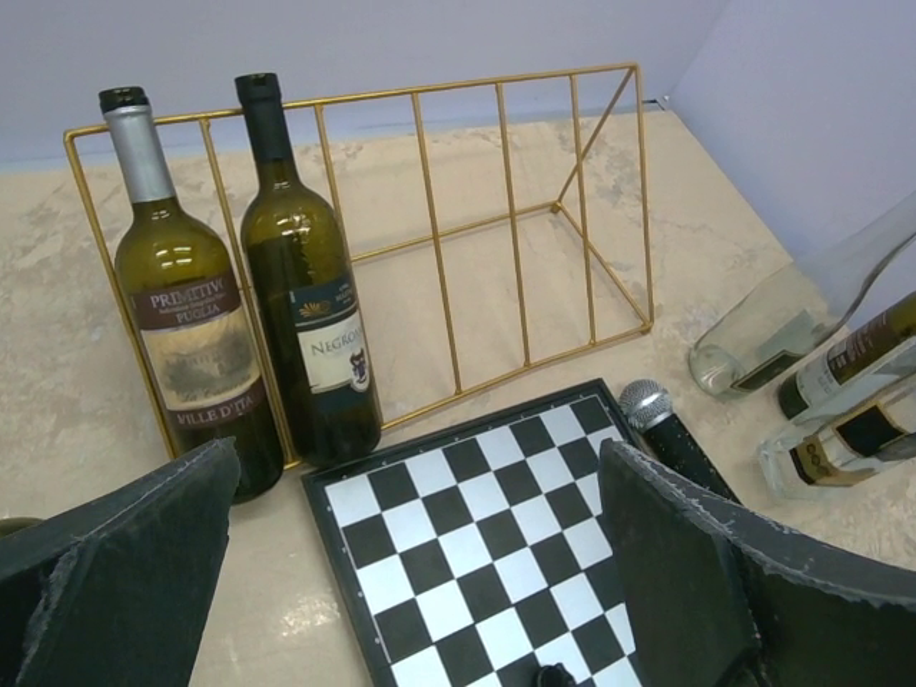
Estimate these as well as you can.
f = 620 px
- How far past the fingertips, in the pointing direction, is the bottle at (295, 246)?
(1) 0.258 m
(2) 0.143 m
- (1)
- How far past the fingertips, in the pointing direction, is the black-and-white chessboard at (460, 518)?
(1) 0.022 m
(2) 0.081 m
(3) 0.042 m
(4) 0.157 m
- (4)
- How far past the fingertips, in the pointing direction, is the black cap at (126, 96)?
(1) 0.402 m
(2) 0.283 m
(3) 0.573 m
- (2)
- For alignment with the bottle at (295, 246), would you move the gripper left or right?
(1) left
(2) right
- (1)
